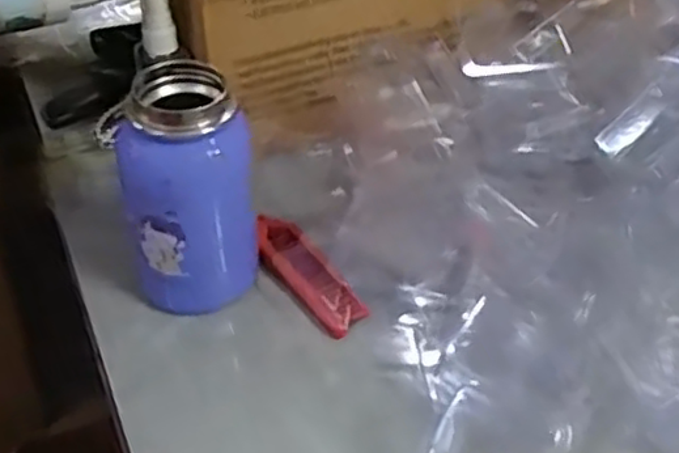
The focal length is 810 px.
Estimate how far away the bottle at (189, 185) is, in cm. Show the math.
Edges: (160, 60), (218, 310)
Physical span: about 14.7 cm
Apparent span = sqrt((218 - 160)^2 + (310 - 60)^2) = 257 px
Distance from the camera = focal length * physical span / apparent span = 810 * 14.7 / 257 = 46.3 cm
